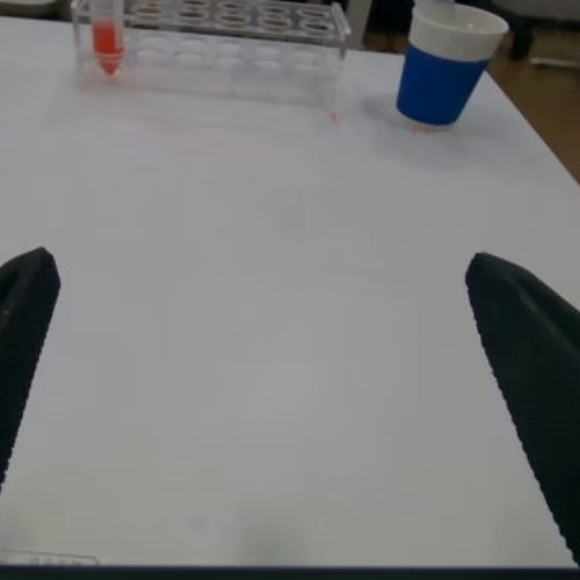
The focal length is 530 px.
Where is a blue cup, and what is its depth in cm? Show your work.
Location: (458, 31)
Endpoints: (406, 57), (480, 71)
Size in pixels = √((480 − 406)² + (71 − 57)²) = 75 px
Real size ≈ 6.2 cm
Depth = focal length × real size ÷ size in pixels = 530 × 6.2 ÷ 75 = 43.8 cm
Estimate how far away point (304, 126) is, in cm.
47.6
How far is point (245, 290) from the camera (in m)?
0.321
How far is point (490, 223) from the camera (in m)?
0.393
